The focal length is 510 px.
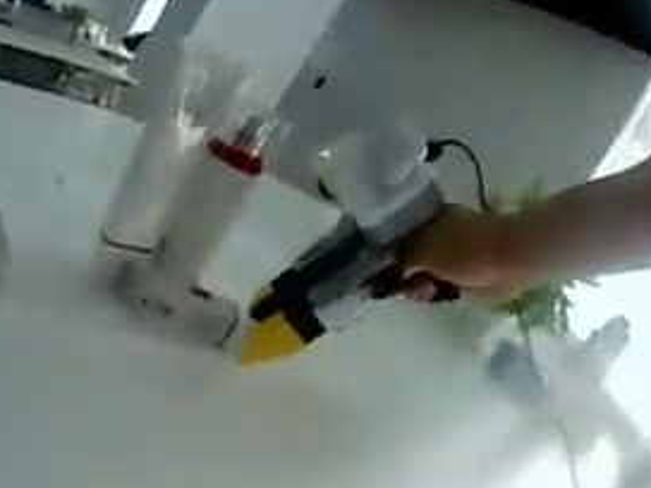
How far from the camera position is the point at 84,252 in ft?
1.235

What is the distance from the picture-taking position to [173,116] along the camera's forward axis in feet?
1.038

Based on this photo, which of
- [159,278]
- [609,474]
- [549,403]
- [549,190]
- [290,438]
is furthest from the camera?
[549,190]

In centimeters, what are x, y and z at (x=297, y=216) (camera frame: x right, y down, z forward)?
(-5.3, -5.5, 102.6)

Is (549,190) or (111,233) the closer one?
(111,233)

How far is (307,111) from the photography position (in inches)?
141.08

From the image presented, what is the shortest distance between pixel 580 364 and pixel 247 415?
809 millimetres

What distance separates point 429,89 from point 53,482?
10.415 feet

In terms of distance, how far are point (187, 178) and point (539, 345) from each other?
0.914m

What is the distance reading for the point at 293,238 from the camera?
32.47 inches

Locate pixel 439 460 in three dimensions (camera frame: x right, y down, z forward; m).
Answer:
(0.113, 0.189, 0.434)

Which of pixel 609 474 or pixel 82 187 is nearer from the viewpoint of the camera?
pixel 82 187

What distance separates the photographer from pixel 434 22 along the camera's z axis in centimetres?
315.3

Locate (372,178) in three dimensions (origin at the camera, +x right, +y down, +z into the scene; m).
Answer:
(0.031, -0.042, 0.322)

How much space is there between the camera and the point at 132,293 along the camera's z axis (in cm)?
34.3

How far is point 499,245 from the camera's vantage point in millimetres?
337

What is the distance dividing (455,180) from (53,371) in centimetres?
275.1

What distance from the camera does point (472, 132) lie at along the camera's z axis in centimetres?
281.3

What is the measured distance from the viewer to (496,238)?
0.338 meters

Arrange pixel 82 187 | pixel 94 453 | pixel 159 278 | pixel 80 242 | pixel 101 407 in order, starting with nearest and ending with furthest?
pixel 94 453
pixel 101 407
pixel 159 278
pixel 80 242
pixel 82 187

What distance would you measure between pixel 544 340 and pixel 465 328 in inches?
7.18

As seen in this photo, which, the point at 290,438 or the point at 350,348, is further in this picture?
the point at 350,348

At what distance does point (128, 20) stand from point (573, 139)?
16.404 ft
